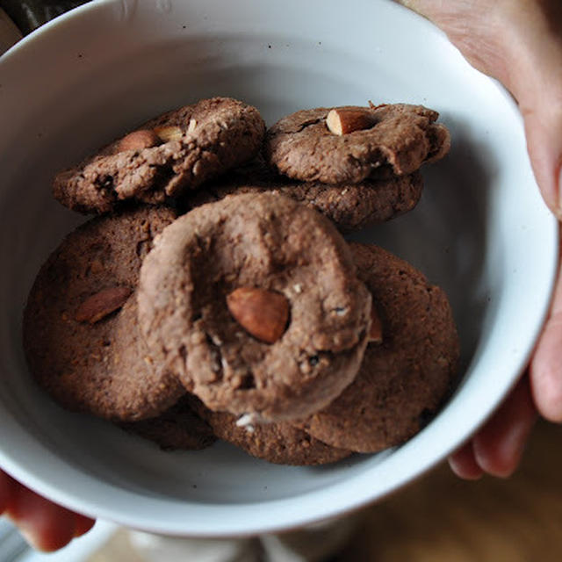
How wide does the hand have to open to take the nut piece at 260,312? In centimeters, please. Format: JSON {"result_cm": 1.2}
Figure out the length of the round cookie at 332,198. In centimeters, please. Format: JSON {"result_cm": 6.6}
What's the depth to the round cookie at 332,198? In centimeters, please. Format: JSON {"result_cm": 26.4}
How much distance separates the camera from the nut piece at 260,312? In centimeters, please. Format: JSON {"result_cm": 23.1}
